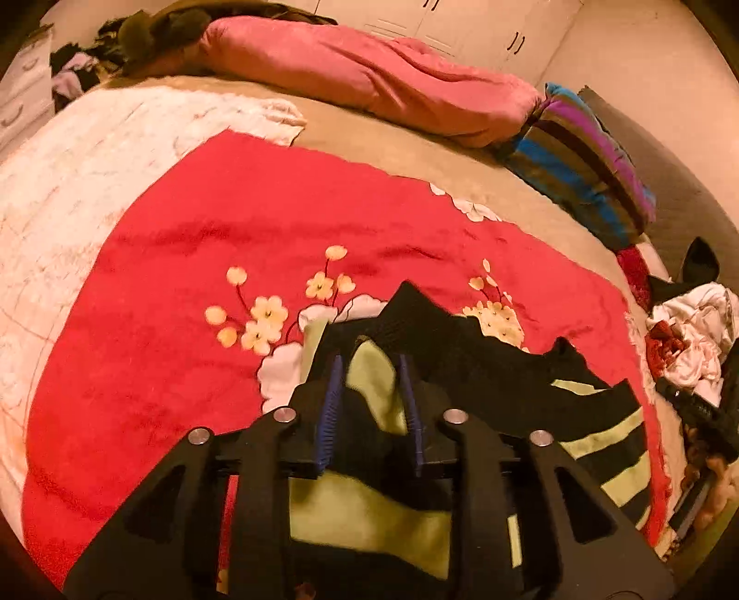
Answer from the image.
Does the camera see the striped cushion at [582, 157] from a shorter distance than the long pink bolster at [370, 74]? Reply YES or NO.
NO
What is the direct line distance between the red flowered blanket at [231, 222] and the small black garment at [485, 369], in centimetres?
Just about 25.0cm.
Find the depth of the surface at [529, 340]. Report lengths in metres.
Close to 0.274m.
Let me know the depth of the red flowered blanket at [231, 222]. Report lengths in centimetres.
The depth is 22.1cm.
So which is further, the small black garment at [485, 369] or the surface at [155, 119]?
The farther one is the surface at [155, 119].
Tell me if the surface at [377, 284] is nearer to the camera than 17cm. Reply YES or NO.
NO
